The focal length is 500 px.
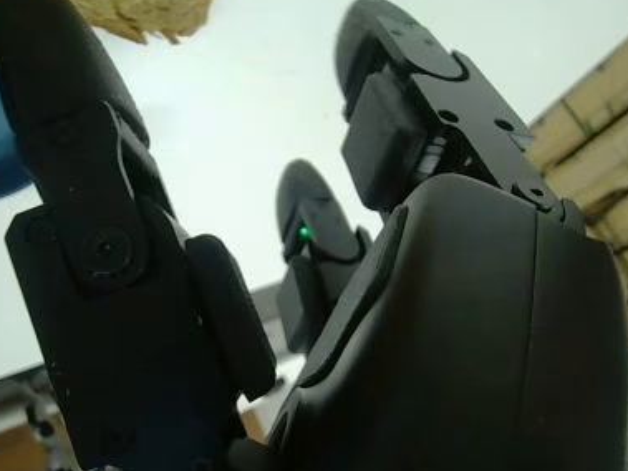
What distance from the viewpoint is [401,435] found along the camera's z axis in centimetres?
5.7

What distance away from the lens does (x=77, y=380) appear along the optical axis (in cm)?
6.7

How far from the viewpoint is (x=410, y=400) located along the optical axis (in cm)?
5.9

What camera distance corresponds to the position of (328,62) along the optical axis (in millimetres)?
258

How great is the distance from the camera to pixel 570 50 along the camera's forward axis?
0.412 meters

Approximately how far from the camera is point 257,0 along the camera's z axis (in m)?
0.201

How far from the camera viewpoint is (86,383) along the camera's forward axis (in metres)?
0.067

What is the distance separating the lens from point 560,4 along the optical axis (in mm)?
334

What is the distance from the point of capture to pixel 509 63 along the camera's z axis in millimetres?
376
